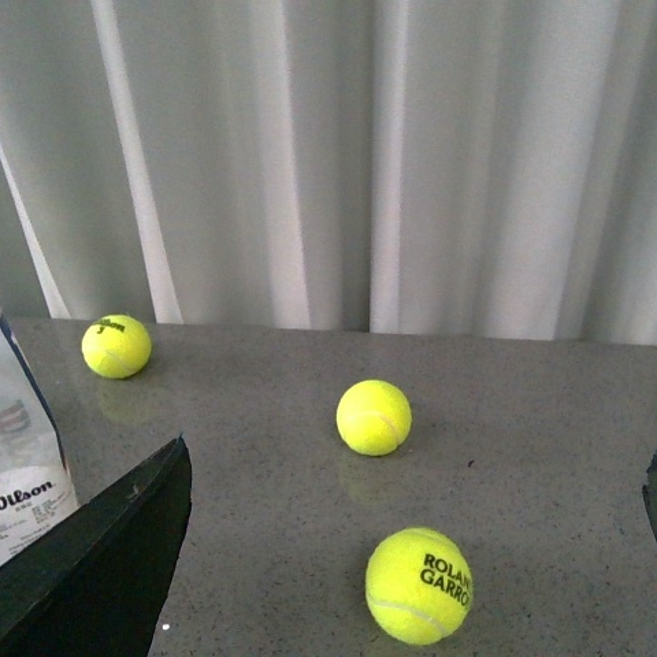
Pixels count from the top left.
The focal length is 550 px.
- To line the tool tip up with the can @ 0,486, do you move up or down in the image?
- To point right at the can @ 0,486, the image-frame shift for the gripper is down.
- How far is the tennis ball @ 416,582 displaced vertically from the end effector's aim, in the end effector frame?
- In the wrist camera image, the vertical offset of the tennis ball @ 416,582 from the gripper's pointing line is 0.218 meters down.
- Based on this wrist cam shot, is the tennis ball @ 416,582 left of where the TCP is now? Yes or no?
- No.
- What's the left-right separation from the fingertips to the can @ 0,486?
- The sideways correction needed to align the end effector with the can @ 0,486 is 0.188 meters to the left.
